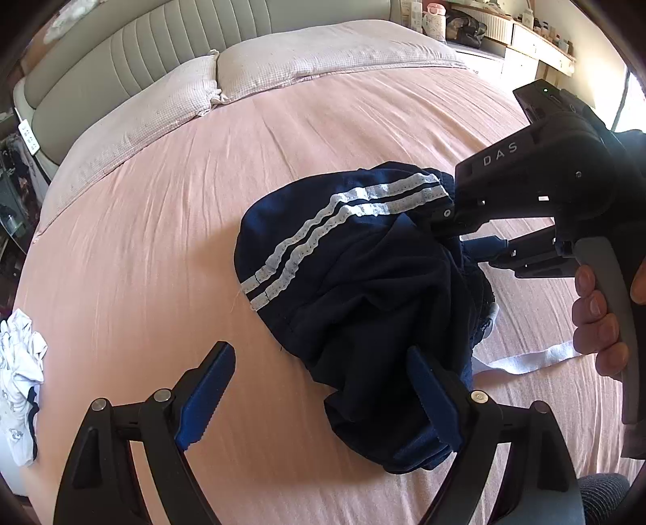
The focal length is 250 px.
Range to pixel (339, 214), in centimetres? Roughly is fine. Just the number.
16
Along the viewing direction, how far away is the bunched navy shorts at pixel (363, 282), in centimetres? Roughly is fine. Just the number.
14
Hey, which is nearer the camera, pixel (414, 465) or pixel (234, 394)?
pixel (414, 465)
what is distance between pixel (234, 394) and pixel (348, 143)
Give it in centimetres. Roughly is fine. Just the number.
29
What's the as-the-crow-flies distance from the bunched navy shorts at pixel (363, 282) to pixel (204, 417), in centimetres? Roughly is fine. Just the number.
10
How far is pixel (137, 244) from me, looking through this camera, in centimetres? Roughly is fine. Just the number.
25
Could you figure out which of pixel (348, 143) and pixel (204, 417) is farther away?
pixel (348, 143)
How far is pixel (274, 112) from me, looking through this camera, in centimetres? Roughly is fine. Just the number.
35
